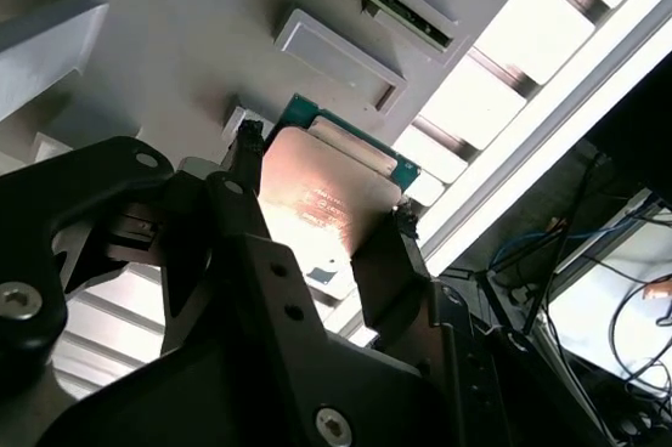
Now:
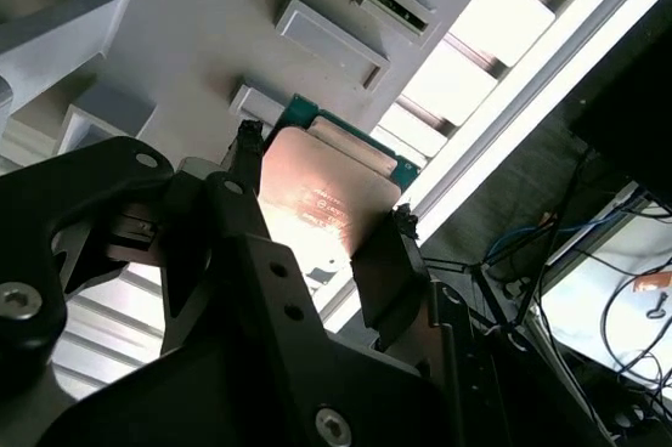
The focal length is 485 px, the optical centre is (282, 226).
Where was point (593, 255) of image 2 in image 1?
[602, 262]
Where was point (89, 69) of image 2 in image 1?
[63, 89]
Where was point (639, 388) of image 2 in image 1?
[647, 396]
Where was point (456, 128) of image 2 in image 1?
[477, 152]
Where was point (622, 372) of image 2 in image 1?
[630, 380]
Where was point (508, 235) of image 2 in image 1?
[514, 240]
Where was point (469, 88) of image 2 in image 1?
[493, 110]
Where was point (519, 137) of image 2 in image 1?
[548, 162]
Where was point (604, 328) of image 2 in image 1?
[612, 336]
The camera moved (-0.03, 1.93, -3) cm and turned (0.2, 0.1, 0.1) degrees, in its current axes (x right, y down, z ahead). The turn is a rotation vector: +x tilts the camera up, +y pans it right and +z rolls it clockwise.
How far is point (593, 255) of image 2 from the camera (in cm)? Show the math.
In image 1: (602, 262)
Lens distortion: small
Corrected for the turn = (602, 262) rotated by (-0.2, -0.1, -0.1) degrees = (601, 263)
Shift in x = 601 - 593 = 8 px, too small to triangulate
Depth by eye: about 121.2 cm
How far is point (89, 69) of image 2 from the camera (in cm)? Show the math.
In image 1: (63, 89)
Lens distortion: small
Corrected for the turn = (63, 89) rotated by (-0.2, -0.1, -0.1) degrees = (62, 91)
Shift in x = 62 - 89 = -27 px
Pixels from centre = 62 - 282 = -220 px
Depth = (focal length * move right - pixels from centre * move ahead) / shift = (485 * (-0.03) - (-220) * (-3)) / (-27) = (-14.55 - 660) / (-27) = -674.55 / (-27) = 25.0 cm
